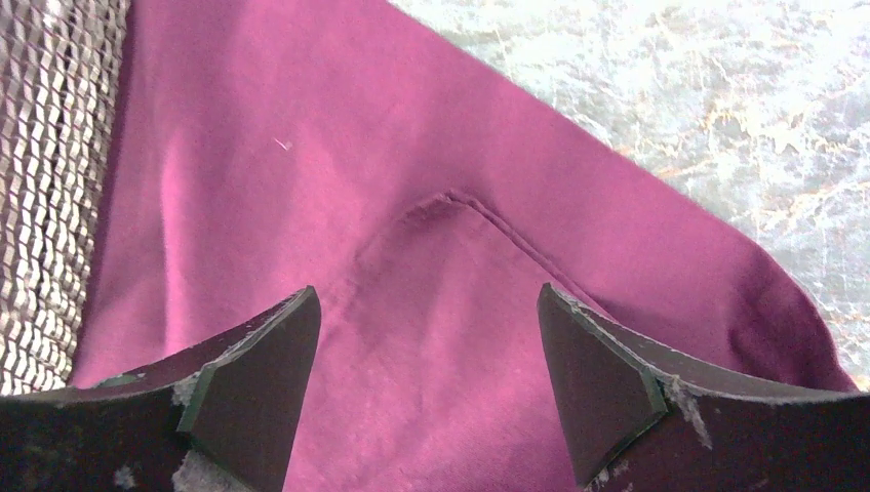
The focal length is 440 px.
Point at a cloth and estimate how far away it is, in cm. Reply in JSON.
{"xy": [309, 122], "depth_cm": 16.6}
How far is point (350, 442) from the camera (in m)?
0.19
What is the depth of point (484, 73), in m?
0.17
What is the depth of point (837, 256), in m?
0.19
